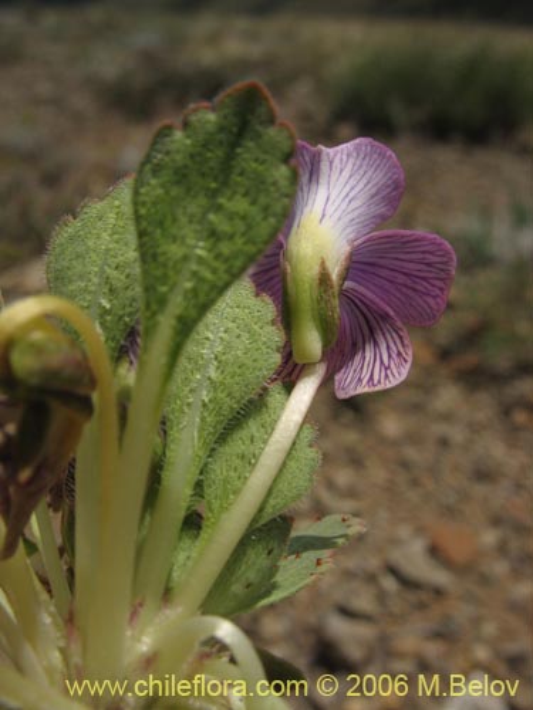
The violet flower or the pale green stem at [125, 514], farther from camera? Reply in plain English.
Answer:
Comparing how far the violet flower and the pale green stem at [125, 514] are from the camera, the farther is the violet flower.
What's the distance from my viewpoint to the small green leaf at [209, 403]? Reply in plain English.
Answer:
The small green leaf at [209, 403] lies at roughly 10.4 cm from the camera.
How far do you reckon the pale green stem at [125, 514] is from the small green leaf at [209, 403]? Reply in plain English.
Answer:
The straight-line distance between the pale green stem at [125, 514] and the small green leaf at [209, 403] is 1.3 cm.
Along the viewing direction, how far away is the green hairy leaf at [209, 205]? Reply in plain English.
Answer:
The distance between the camera and the green hairy leaf at [209, 205] comes out to 9.3 cm.
